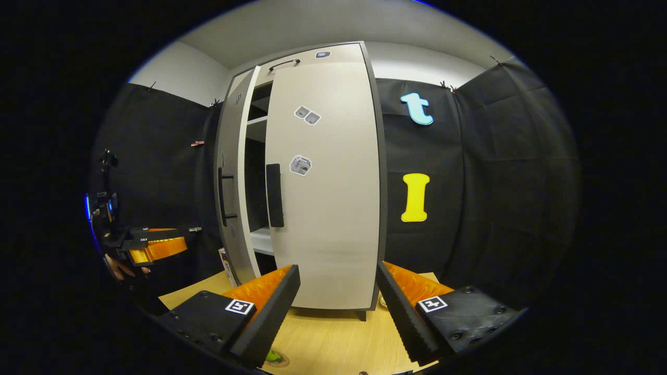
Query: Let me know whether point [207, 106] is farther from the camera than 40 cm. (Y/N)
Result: Y.
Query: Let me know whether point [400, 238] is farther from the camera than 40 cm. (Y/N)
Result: Y.
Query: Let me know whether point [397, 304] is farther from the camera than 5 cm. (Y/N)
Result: Y.
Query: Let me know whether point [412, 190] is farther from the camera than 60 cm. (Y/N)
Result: Y.
